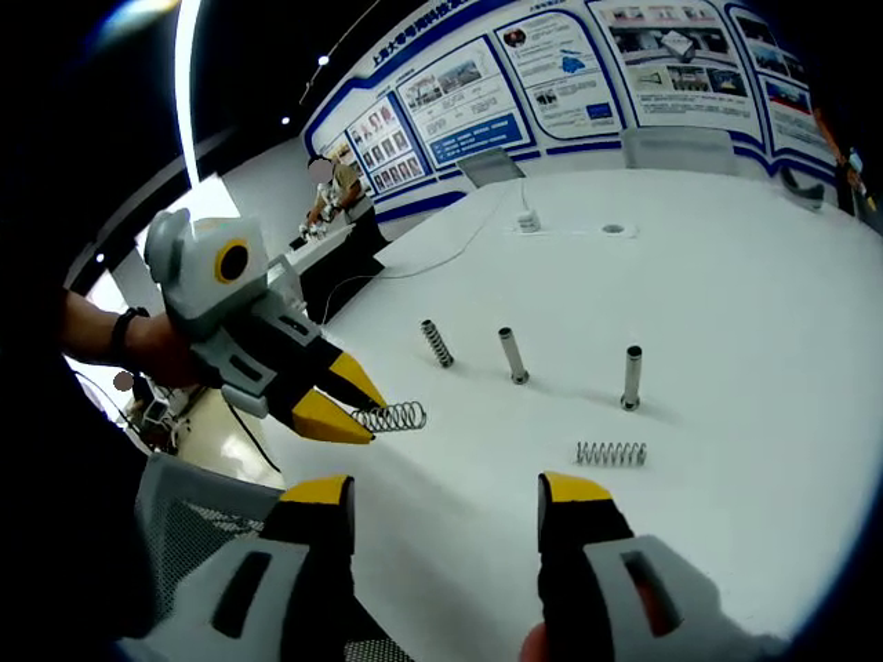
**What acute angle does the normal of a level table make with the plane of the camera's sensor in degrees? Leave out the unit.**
32

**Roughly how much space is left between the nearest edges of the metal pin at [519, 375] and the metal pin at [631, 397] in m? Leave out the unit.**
0.091

